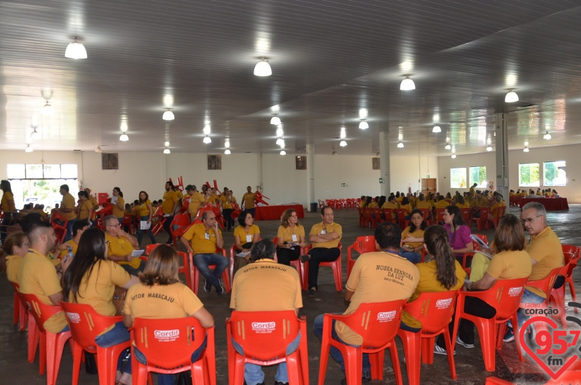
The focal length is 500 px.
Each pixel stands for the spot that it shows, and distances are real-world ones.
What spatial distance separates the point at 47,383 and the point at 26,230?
194 centimetres

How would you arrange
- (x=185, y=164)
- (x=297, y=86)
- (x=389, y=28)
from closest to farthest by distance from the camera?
(x=389, y=28), (x=297, y=86), (x=185, y=164)

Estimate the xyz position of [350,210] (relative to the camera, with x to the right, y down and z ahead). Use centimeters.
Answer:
(328, 96, 2702)

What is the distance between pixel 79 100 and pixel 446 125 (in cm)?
1173

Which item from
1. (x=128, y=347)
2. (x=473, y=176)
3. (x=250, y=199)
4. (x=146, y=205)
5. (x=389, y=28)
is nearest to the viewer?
(x=128, y=347)

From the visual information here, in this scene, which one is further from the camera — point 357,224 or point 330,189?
point 330,189

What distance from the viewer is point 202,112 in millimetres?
12595

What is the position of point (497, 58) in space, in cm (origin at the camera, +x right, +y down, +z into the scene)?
(334, -215, 794)

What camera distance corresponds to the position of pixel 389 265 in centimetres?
330

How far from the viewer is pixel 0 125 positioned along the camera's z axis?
572 inches

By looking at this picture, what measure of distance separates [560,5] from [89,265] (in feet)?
17.3

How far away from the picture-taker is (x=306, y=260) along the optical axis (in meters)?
6.60

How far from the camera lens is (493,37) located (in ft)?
22.1

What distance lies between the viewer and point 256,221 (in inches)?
812

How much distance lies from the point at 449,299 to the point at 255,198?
14.2 m

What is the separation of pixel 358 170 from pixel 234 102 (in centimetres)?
2158

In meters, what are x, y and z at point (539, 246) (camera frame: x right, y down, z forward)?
(2.17, 0.47, 4.31)

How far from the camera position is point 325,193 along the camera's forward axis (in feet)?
102

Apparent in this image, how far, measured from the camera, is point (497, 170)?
13926mm

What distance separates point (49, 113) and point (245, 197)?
6.78 metres

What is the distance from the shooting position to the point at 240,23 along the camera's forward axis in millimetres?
5692

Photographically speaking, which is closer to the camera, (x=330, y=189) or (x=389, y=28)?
(x=389, y=28)

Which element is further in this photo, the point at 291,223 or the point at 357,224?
the point at 357,224
